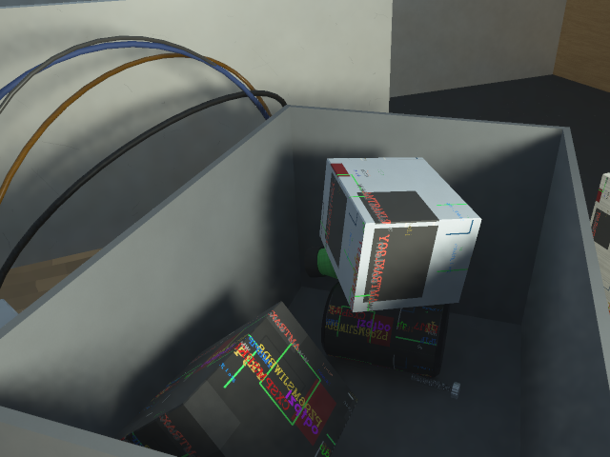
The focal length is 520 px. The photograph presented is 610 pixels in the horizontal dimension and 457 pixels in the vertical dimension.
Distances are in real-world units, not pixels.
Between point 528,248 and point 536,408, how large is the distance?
179 millimetres

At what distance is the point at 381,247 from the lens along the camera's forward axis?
338 millimetres

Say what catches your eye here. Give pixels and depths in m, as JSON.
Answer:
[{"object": "box", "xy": [396, 232], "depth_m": 0.335}]

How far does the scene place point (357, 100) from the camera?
0.878 m

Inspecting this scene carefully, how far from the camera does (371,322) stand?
1.514 ft

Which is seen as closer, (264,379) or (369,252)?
(264,379)

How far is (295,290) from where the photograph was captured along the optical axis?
601 mm

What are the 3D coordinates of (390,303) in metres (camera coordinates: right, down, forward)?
(0.060, 0.053, 0.366)

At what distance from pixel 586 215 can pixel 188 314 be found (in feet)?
0.900

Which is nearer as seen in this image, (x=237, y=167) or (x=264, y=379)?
(x=264, y=379)

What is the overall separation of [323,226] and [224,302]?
0.103 metres

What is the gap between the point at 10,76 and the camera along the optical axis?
0.681 m

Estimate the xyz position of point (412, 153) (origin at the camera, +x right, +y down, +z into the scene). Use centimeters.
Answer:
(10.1, -7.1, 48.6)

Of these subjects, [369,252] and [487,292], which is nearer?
[369,252]

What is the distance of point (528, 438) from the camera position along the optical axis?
376 mm

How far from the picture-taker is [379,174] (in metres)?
0.392

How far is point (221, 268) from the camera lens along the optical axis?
1.382ft

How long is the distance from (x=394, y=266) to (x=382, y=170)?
86 mm
